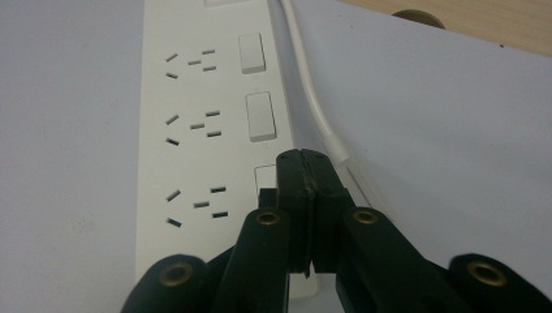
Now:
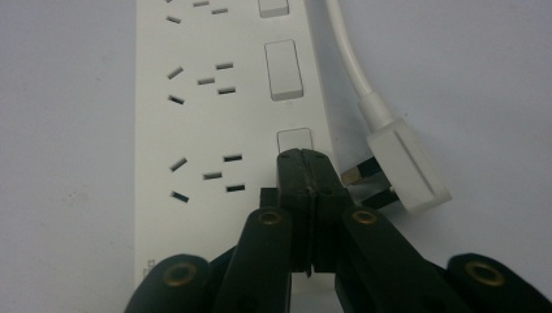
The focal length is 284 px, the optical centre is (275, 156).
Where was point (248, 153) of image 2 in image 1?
[230, 185]
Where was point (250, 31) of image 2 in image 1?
[234, 85]
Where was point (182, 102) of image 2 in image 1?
[178, 143]
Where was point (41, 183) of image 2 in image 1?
[54, 212]
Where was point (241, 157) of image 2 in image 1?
[225, 188]
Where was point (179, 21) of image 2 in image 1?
[176, 77]
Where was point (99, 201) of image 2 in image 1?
[105, 228]
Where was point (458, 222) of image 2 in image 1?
[410, 241]
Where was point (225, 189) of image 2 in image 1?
[212, 216]
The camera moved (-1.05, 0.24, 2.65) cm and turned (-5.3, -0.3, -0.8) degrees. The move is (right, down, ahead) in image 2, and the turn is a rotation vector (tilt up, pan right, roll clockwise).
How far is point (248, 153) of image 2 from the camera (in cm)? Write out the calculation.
Same point in image 1: (230, 185)
Lens distortion: small
Corrected for the turn = (230, 185) rotated by (5.3, 0.3, 0.8) degrees = (232, 158)
Disparity in x = 232 − 248 = -16 px
Pixels from centre = 232 − 275 = -43 px
Depth = (focal length × move right − pixels from centre × move ahead) / disparity = (284 × (-1.05) − (-43) × 2.65) / (-16) = (-298.2 − (-113.95)) / (-16) = -184.25 / (-16) = 11.5 cm
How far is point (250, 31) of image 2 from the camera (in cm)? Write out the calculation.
Same point in image 1: (234, 85)
Lens distortion: small
Corrected for the turn = (234, 85) rotated by (5.3, 0.3, 0.8) degrees = (236, 56)
Disparity in y = 56 − 31 = 25 px
Pixels from centre = 56 − 156 = -100 px
Depth = (focal length × move down − pixels from centre × move ahead) / disparity = (284 × 0.24 − (-100) × 2.65) / 25 = (68.16 − (-265)) / 25 = 333.16 / 25 = 13.3 cm
